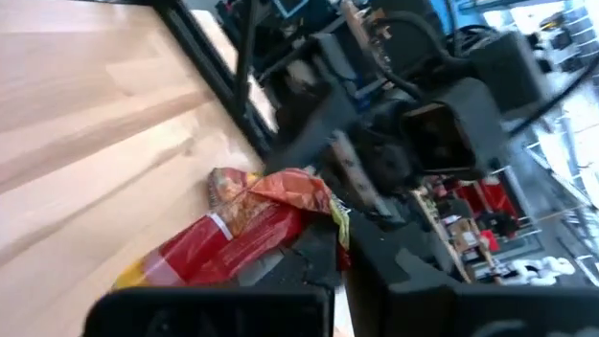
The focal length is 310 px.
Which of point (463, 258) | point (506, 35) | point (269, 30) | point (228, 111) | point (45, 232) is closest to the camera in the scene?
point (506, 35)

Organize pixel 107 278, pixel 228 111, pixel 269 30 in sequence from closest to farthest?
pixel 107 278
pixel 228 111
pixel 269 30

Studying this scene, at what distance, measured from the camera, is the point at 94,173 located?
31.3 cm

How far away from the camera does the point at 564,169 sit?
410.5 centimetres

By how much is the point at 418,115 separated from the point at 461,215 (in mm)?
3649

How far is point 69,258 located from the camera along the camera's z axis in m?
0.26

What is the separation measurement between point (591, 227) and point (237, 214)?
560.6 centimetres

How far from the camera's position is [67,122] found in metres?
0.31

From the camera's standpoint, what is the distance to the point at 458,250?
130.06 inches

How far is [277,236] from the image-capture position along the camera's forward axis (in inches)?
3.95

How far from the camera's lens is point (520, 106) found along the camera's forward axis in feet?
0.67

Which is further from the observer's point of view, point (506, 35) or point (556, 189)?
point (556, 189)

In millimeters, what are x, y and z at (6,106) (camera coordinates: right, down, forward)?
(-259, -55, 275)

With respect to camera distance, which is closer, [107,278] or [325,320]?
[325,320]

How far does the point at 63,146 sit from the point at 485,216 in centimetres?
452.0

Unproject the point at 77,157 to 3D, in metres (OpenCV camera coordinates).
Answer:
(-0.219, -0.011, 0.306)

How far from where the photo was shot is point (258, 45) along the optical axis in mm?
2744

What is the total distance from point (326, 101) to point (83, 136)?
10.94 inches

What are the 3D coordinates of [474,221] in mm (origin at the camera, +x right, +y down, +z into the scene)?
(1979, 600, 3466)

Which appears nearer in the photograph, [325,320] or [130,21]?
[325,320]

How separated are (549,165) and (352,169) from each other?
5242mm

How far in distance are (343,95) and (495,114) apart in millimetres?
92

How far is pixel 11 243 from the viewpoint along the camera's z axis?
0.775ft
